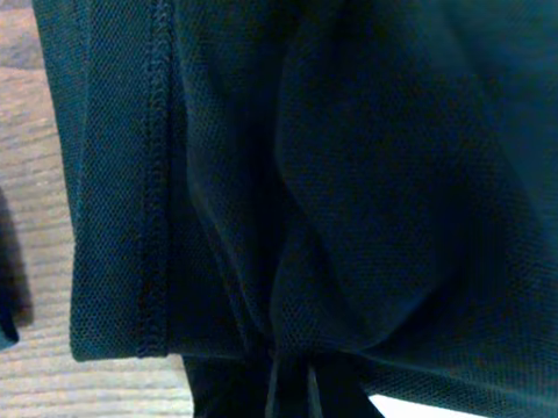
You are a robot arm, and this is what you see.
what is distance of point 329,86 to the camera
9.3 cm
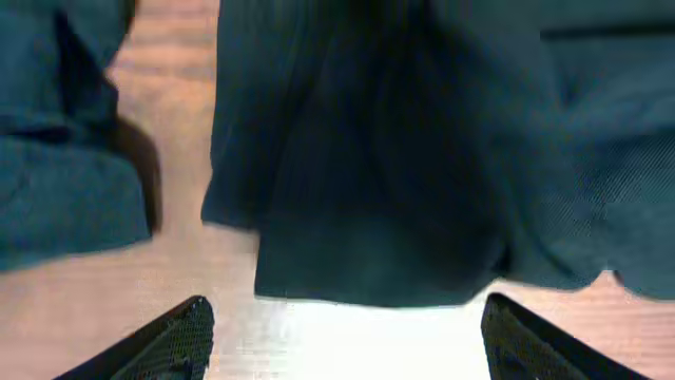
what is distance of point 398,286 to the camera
15.3 cm
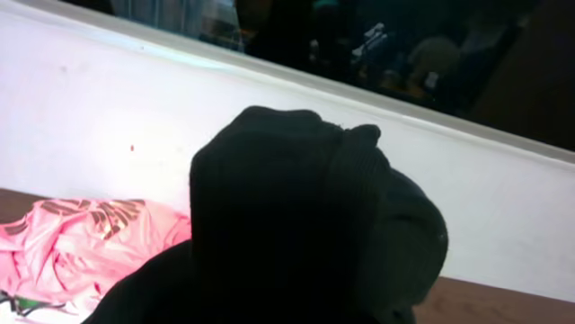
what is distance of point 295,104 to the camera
50.5 cm
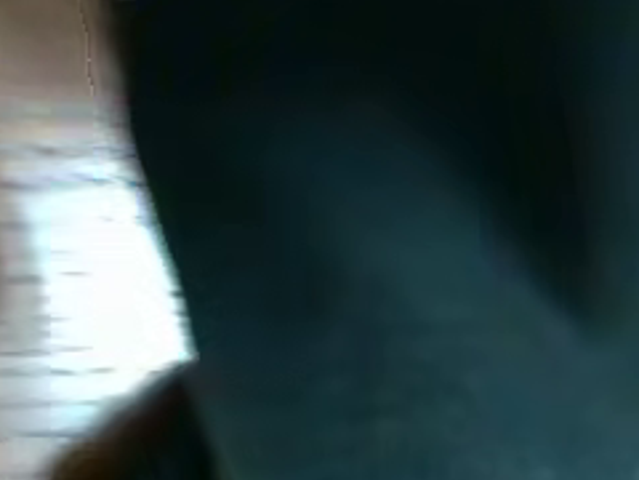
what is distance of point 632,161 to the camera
11.9 cm
